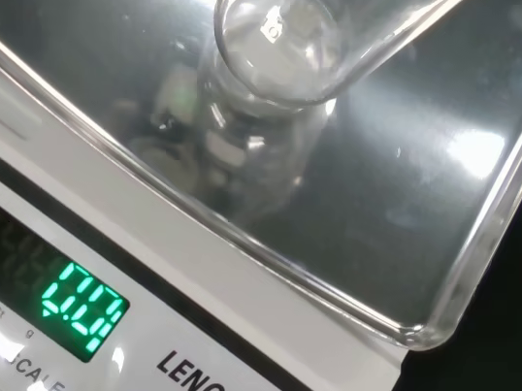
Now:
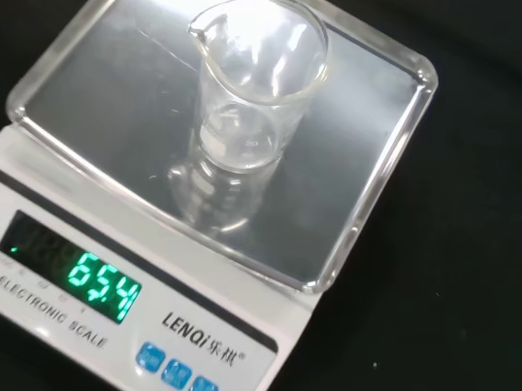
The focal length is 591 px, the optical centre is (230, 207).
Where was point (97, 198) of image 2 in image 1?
[68, 154]
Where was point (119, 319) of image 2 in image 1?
[89, 353]
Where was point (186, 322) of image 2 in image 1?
[197, 369]
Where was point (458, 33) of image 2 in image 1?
out of view
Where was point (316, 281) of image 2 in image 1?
[425, 325]
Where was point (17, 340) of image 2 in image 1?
out of view
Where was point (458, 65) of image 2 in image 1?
out of view
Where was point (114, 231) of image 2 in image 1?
[91, 210]
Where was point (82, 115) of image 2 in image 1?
[55, 14]
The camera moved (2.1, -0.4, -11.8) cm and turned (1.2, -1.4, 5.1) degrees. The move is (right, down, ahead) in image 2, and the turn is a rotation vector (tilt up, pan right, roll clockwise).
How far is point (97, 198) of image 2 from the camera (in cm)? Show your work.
Same point in image 1: (68, 154)
Lens distortion: small
Without the rotation = (68, 154) rotated by (-1.2, 1.4, -5.1) degrees = (80, 181)
Shift in x = 80 − 97 = -17 px
Pixels from centre = 80 − 230 = -150 px
Depth = (focal length × move right − pixels from centre × move ahead) ÷ shift = (591 × 2.1 − (-150) × (-11.8)) ÷ (-17) = (1241.1 − 1770) ÷ (-17) = -528.9 ÷ (-17) = 31.1 cm
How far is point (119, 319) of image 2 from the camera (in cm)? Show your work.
Same point in image 1: (89, 353)
Lens distortion: small
Without the rotation = (89, 353) rotated by (-1.2, 1.4, -5.1) degrees = (117, 377)
Shift in y = 377 − 319 = 58 px
Pixels from centre = 377 − 207 = 170 px
Depth = (focal length × move down − pixels from centre × move ahead) ÷ shift = (591 × (-0.4) − 170 × (-11.8)) ÷ 58 = (-236.4 − (-2006)) ÷ 58 = 1769.6 ÷ 58 = 30.5 cm
